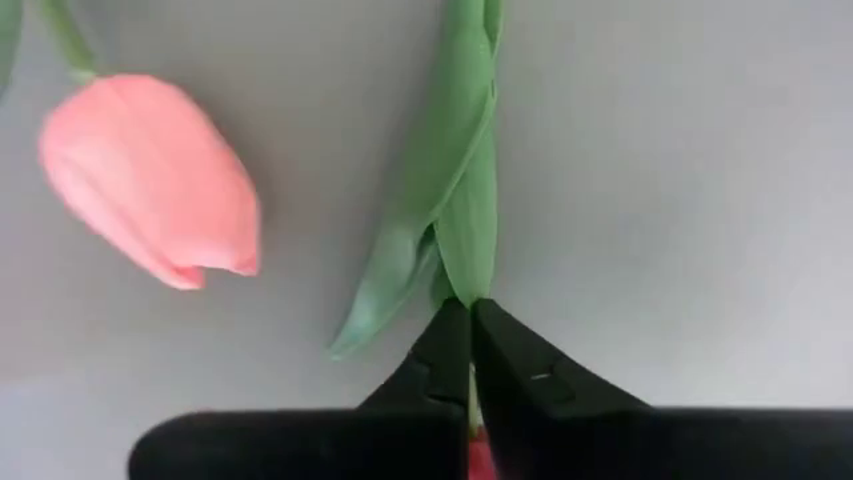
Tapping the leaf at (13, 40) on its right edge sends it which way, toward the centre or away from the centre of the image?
away from the centre
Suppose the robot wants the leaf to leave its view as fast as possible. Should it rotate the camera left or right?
right
